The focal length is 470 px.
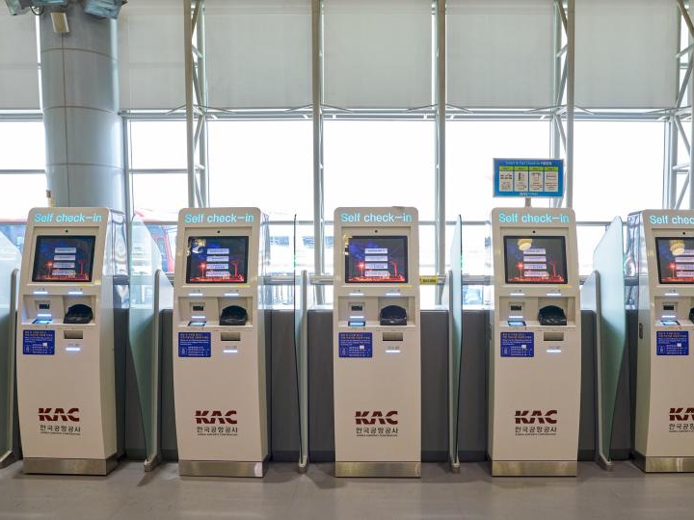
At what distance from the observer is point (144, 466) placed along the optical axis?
10.4 feet

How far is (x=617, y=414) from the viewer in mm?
3016

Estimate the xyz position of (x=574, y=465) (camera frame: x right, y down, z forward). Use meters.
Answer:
(1.42, 1.28, 2.77)

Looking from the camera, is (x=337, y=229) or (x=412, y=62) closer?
(x=337, y=229)

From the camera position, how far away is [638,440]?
2.89m

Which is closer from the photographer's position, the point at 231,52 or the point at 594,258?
the point at 594,258

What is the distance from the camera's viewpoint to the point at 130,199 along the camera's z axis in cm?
710

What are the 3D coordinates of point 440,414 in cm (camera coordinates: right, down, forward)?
(64, 105, 311)

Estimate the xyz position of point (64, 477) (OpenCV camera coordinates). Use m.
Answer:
(-1.75, 1.36, 3.10)

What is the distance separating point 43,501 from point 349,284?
82.9 inches

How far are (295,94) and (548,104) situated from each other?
3529 mm

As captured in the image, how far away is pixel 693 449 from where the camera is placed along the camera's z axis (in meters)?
2.75

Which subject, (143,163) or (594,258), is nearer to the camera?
(594,258)

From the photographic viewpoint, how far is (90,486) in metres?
2.96

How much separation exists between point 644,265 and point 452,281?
1230 millimetres

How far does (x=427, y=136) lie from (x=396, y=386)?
4.62 meters

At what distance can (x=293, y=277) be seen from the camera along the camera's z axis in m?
3.17

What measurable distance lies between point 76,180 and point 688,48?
839cm

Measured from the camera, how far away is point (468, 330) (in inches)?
122

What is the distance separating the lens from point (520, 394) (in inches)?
109

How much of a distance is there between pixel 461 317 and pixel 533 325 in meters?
0.44
